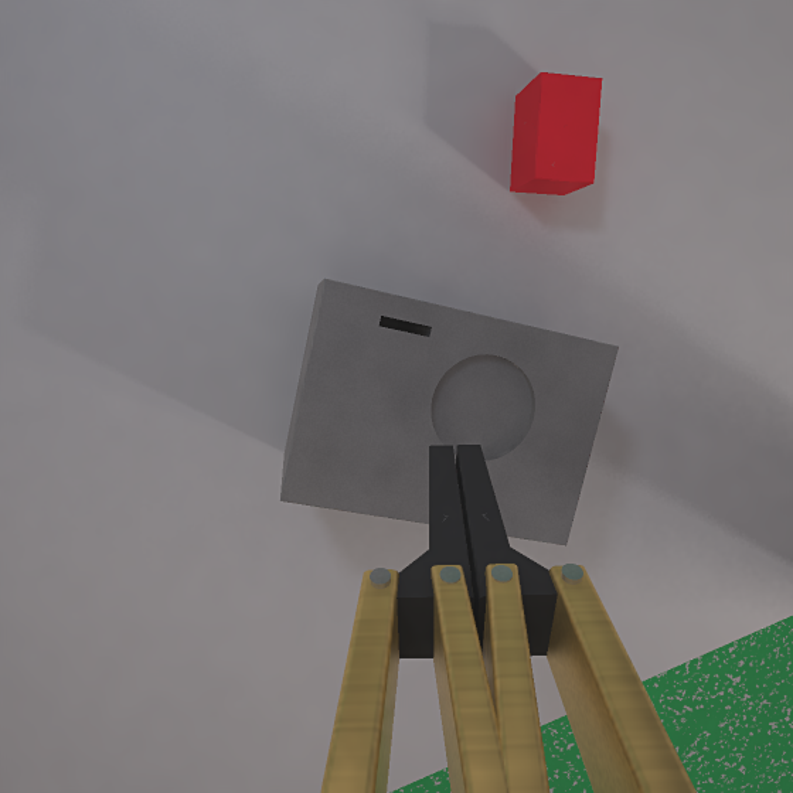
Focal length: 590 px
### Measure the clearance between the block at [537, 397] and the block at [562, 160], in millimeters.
Approximately 70 mm

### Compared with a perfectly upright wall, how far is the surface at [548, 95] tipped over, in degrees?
Approximately 89 deg

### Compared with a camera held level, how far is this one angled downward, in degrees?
Approximately 77 deg

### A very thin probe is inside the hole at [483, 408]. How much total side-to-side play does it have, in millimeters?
Approximately 45 mm

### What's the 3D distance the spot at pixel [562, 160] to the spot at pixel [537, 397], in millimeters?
Approximately 119 mm

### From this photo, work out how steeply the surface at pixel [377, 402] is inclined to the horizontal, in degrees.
Approximately 0 deg

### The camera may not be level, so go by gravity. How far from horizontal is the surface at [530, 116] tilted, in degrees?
Approximately 90 deg

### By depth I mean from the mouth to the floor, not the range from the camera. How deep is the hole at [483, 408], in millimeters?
Approximately 4 mm

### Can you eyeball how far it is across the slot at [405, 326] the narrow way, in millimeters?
Approximately 4 mm

